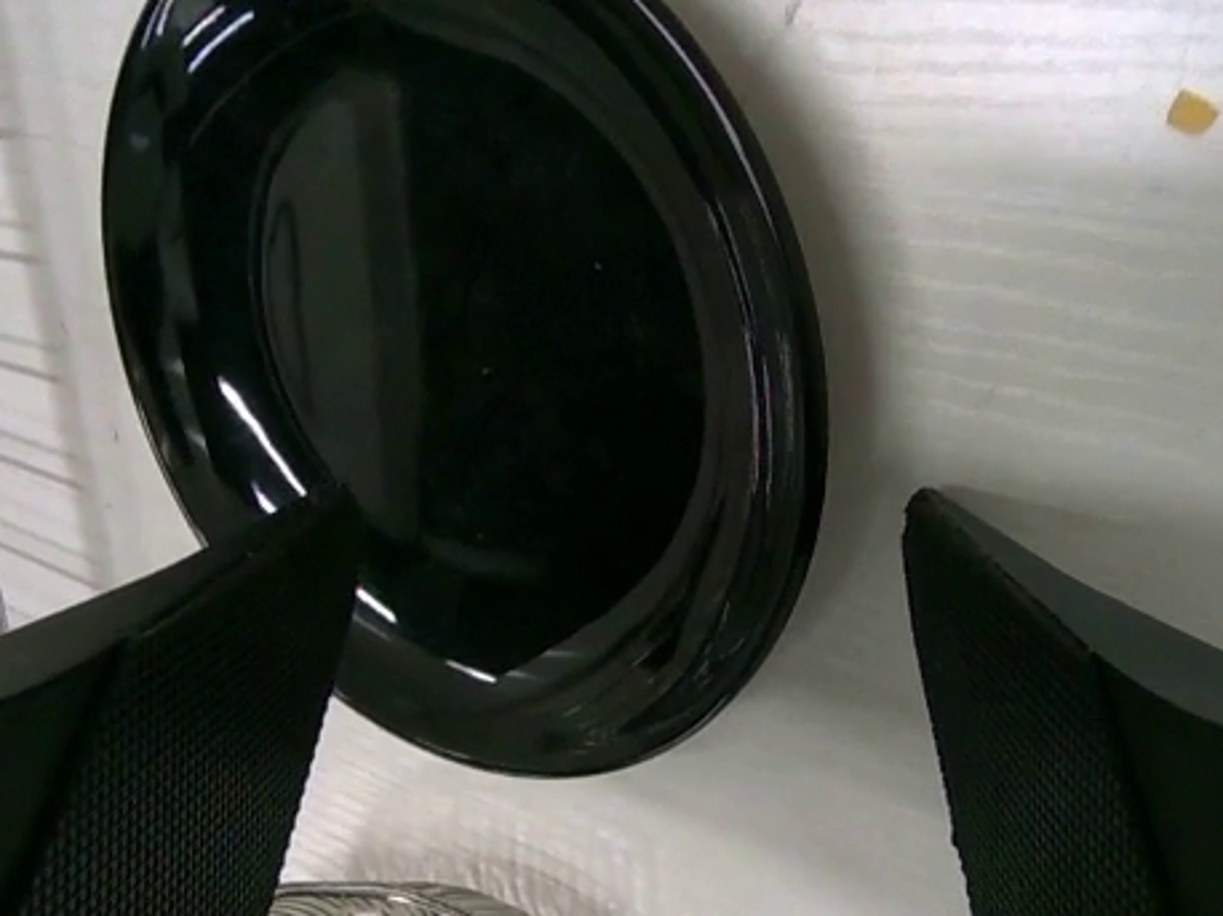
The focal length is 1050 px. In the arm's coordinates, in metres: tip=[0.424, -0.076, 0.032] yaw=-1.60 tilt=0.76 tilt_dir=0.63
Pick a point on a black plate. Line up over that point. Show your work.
Black plate: at (452, 255)
Spot straight below the gripper: (679, 477)
Error right in the picture: about -0.043 m
Error up in the picture: about 0.030 m
Picture right, in the arm's axes = (cos(yaw), sin(yaw)) = (cos(-1.60), sin(-1.60)) = (-0.029, -1.000)
Picture up, in the arm's axes = (-sin(yaw), cos(yaw)) = (1.000, -0.029)
Move = error right * picture right + error up * picture up = -0.043 * (-0.029, -1.000) + 0.030 * (1.000, -0.029) = (0.031, 0.042) m
New position = tip + move = (0.424, -0.076) + (0.031, 0.042) = (0.455, -0.034) m
Distance to move = sqrt(0.031^2 + 0.042^2) = 0.052 m
Already lined up (within 0.02 m)? 0.052 >= 0.02, so no
